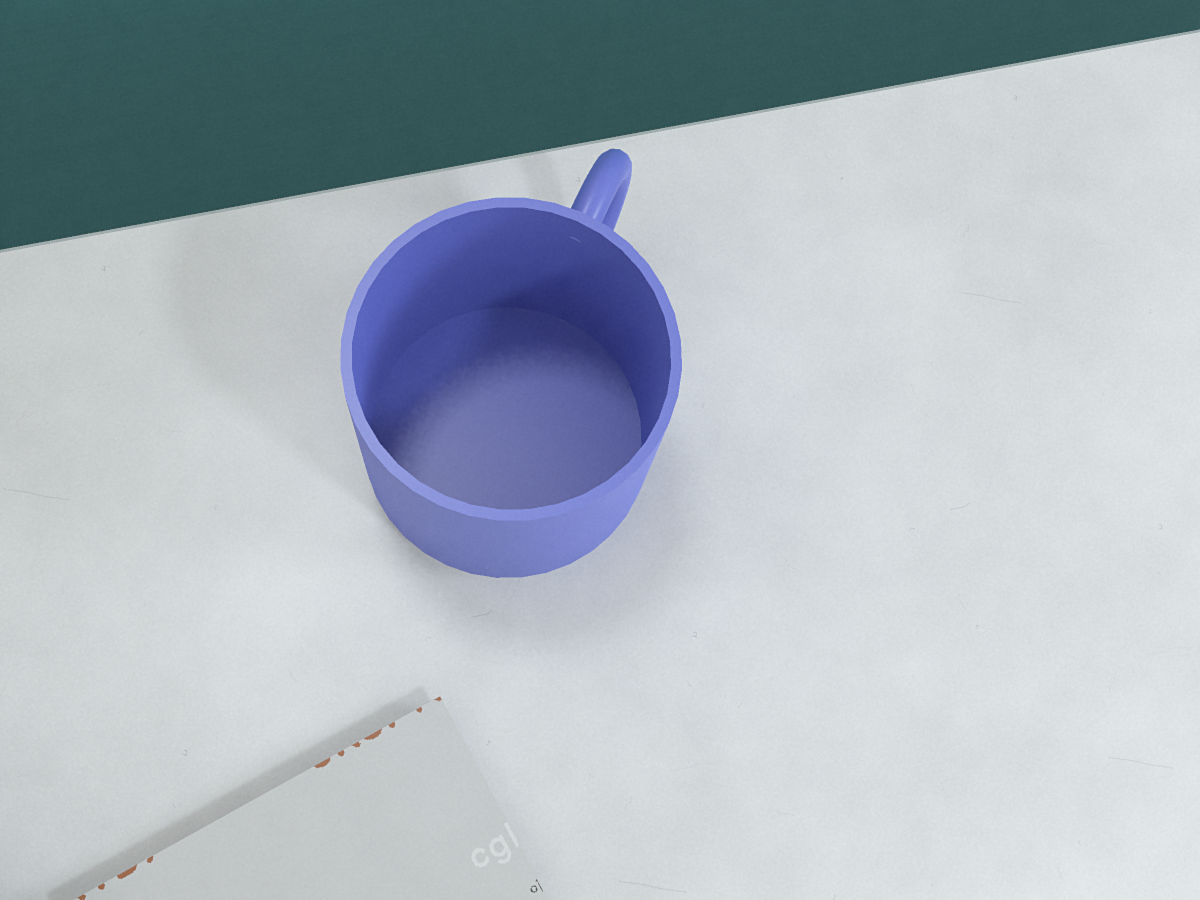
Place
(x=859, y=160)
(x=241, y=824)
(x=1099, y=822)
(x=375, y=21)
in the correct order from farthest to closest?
(x=375, y=21) → (x=859, y=160) → (x=1099, y=822) → (x=241, y=824)

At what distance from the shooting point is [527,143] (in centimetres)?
129.7

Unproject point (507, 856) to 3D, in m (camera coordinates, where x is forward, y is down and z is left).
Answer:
(0.437, 0.119, 0.027)

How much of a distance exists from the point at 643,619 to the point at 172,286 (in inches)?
7.32

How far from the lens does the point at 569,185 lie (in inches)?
19.89

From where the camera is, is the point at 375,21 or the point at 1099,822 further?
the point at 375,21

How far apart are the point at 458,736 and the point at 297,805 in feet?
0.165

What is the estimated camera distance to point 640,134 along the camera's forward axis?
51.3cm

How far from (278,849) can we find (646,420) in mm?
167

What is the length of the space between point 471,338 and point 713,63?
2.677ft

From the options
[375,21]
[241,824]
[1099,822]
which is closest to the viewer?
[241,824]

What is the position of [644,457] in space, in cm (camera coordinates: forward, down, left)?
(39.7, 0.2, -1.2)

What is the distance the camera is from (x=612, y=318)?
459 mm

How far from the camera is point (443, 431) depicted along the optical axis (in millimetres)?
475

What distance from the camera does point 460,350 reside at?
0.483m

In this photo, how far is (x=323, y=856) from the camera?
43.3 centimetres

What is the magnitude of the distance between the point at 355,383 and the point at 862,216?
0.647 feet

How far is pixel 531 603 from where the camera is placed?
467 mm

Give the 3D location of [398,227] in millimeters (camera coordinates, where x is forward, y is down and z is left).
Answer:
(496, -74, 67)

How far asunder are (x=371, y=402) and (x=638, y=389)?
8.3cm

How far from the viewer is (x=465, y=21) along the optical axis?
1086mm

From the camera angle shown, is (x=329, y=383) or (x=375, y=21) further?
(x=375, y=21)
